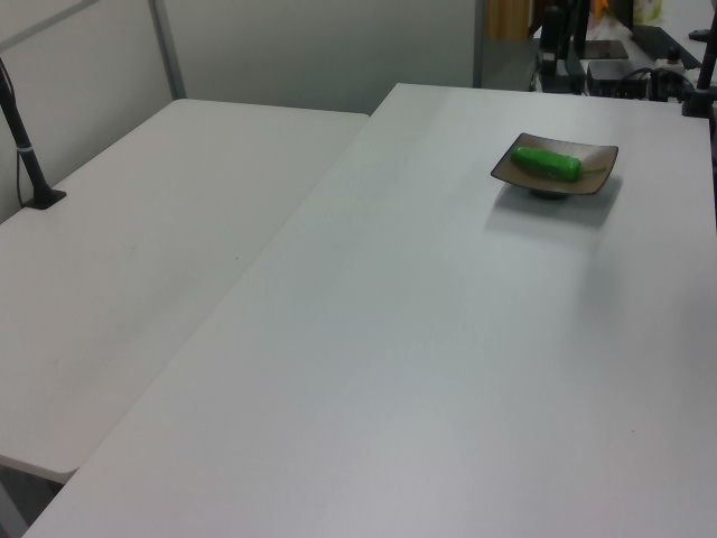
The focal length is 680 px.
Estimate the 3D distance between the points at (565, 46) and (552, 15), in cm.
13.4
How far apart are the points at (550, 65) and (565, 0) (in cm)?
9.2
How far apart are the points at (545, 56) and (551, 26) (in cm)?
5.1
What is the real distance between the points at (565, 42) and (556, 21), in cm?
12.7
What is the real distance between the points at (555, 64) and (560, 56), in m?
0.09
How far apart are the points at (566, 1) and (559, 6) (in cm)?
1.1
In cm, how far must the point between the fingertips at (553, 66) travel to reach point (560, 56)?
4.4
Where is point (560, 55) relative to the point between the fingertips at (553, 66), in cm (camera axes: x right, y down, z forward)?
1.9, -2.7, 2.9
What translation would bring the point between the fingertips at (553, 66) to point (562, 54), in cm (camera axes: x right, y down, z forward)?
2.2, -2.8, 2.7
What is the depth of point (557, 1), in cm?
100.3
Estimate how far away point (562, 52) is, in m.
1.11
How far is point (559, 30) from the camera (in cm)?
99.0
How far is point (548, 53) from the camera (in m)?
1.03
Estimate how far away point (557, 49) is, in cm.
100.9
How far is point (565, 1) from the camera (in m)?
1.00
